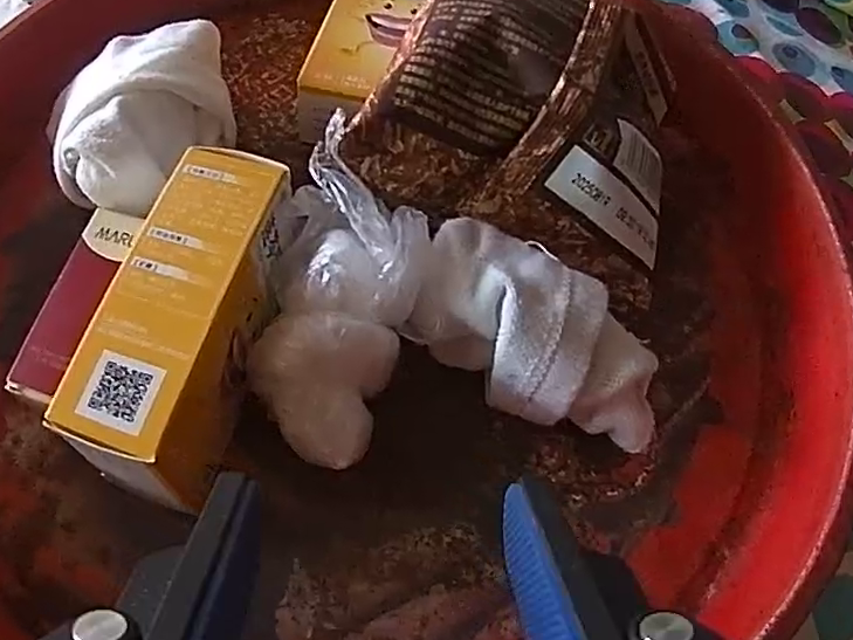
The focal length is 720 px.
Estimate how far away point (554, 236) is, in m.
0.211
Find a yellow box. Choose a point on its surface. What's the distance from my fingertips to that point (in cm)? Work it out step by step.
Where the fingertips would meet: pixel (380, 487), depth ≈ 13.1 cm
Yellow box: pixel (149, 397), depth ≈ 15.5 cm
Forward = object depth - fingertip depth = 15.5 - 13.1 = 2.4 cm
Right of the fingertips ≈ -5.2 cm
Down from the fingertips ≈ -1.3 cm
Straight-line distance = √(forward² + right² + down²) = √(2.4² + (-5.2)² + (-1.3)²) = 5.9 cm
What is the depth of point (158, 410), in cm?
15.4
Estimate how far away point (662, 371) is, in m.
0.221
